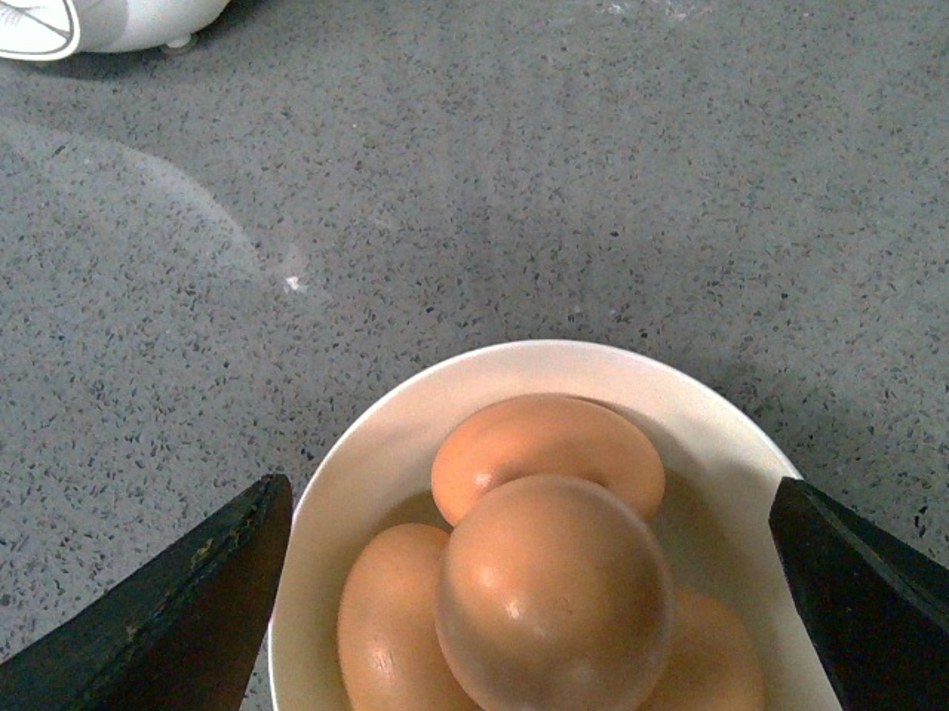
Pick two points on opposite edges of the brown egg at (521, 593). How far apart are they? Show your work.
Physical size ~ 3.9 cm
Edges: (438, 593), (672, 593)
Size in the image = 672 - 438 = 234 px
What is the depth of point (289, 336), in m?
0.212
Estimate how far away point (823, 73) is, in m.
0.248
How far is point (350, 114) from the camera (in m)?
0.263
